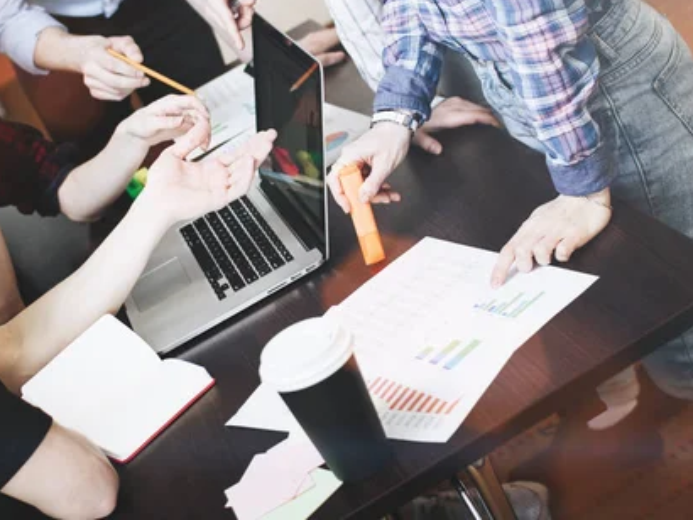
est. distance the orange highlighter marker at pixel (x=360, y=215) to the open notebook at pixel (x=115, y=389):
0.29 meters
depth reading for the orange highlighter marker at pixel (x=360, y=215):
1.27 meters
the laptop keyboard at pixel (x=235, y=247) z distance from camera:
1.41 meters
depth to the plastic cup lid at pixel (x=305, y=355):
0.99 meters
the open laptop at pixel (x=256, y=220) camera distance:
1.43 meters
